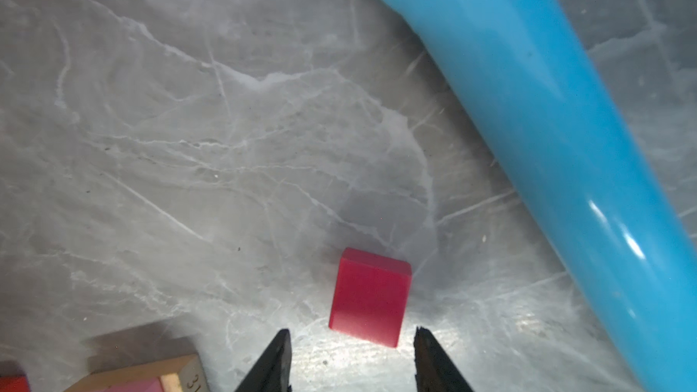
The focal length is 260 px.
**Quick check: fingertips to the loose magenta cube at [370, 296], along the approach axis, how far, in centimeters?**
1.6

